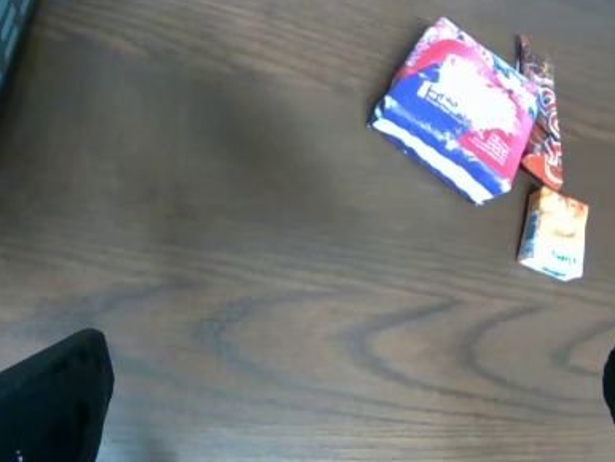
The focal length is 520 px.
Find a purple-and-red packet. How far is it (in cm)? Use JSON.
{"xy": [458, 105], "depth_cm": 46.4}
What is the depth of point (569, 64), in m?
0.603
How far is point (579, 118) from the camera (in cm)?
57.9
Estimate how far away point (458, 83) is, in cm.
47.0
